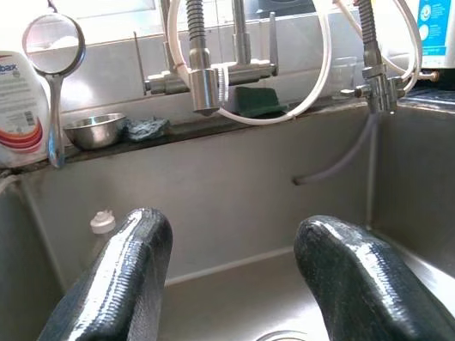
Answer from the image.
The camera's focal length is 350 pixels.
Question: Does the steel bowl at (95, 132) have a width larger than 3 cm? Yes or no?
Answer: yes

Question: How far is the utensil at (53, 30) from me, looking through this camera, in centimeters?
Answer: 44.8 cm

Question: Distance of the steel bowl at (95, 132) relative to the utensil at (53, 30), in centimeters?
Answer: 14.3 cm

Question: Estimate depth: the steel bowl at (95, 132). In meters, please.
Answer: 0.453 m

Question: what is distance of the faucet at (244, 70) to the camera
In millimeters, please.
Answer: 487 mm

